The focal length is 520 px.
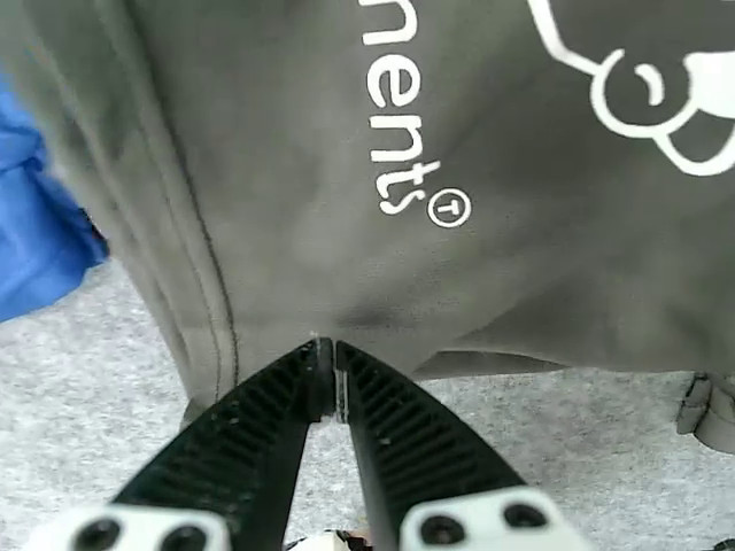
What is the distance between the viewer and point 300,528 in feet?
0.879

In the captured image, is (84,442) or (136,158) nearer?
(136,158)

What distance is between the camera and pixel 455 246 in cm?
14.8

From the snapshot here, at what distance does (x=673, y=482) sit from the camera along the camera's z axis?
0.258m

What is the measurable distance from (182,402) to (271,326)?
7.6 cm

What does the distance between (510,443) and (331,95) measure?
0.176 meters

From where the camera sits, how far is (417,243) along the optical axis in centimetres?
14.8

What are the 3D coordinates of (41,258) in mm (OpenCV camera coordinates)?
(-88, -3, 148)

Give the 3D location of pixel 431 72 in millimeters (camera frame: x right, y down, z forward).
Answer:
(19, -48, 129)

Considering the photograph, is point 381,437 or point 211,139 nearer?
point 381,437

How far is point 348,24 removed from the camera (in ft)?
0.404

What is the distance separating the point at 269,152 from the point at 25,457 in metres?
0.197

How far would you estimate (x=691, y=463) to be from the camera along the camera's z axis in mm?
249

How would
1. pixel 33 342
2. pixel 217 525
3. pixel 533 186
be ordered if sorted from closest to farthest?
pixel 217 525 < pixel 533 186 < pixel 33 342

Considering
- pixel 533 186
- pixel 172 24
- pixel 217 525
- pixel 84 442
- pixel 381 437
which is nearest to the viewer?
pixel 217 525

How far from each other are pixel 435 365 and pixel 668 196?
85 mm

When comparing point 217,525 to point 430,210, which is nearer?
point 217,525

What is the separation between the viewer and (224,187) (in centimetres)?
13.8

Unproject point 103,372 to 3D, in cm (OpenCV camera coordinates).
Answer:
(-9.6, 4.0, 20.3)

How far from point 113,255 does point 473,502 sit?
0.454 ft

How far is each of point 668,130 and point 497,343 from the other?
76 mm

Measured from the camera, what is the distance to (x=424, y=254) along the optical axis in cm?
14.9

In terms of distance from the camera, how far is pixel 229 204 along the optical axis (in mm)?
141
